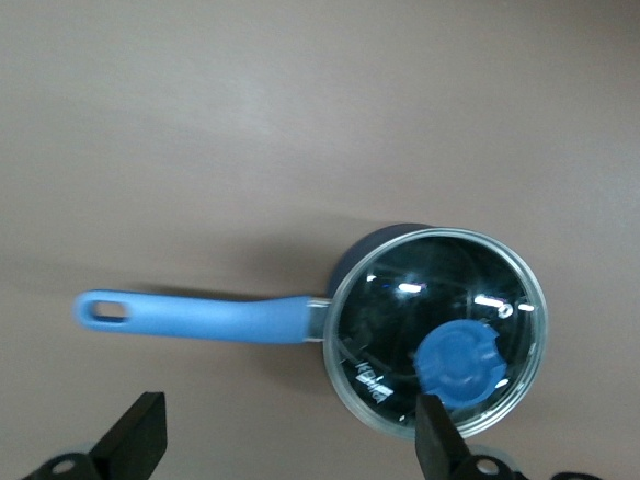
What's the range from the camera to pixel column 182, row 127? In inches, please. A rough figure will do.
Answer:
Approximately 15 in
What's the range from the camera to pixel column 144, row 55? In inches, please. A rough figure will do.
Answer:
Approximately 14 in
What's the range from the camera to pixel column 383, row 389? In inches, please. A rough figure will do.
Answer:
Approximately 13 in
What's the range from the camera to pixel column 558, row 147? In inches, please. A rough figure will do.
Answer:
Approximately 16 in
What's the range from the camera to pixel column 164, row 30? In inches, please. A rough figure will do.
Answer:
Approximately 14 in
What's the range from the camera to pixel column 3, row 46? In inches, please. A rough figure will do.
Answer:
Approximately 14 in
